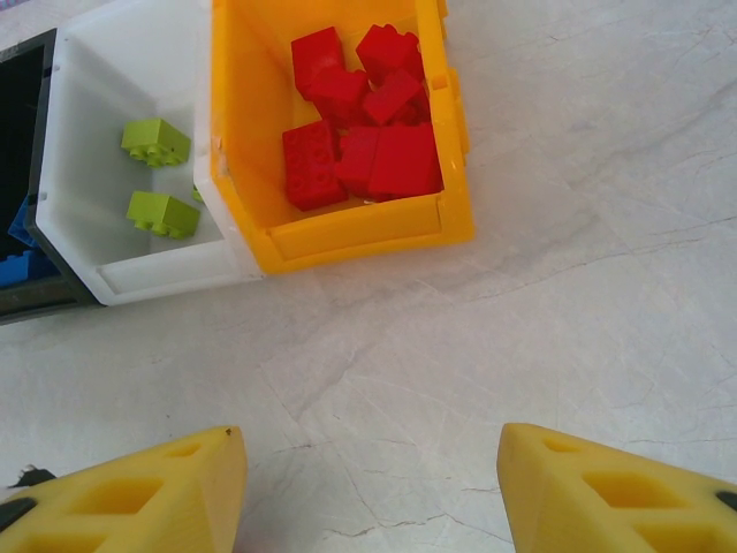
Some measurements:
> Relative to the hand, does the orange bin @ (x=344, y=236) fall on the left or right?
Left.
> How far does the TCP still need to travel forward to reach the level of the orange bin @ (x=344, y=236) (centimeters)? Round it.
15cm.
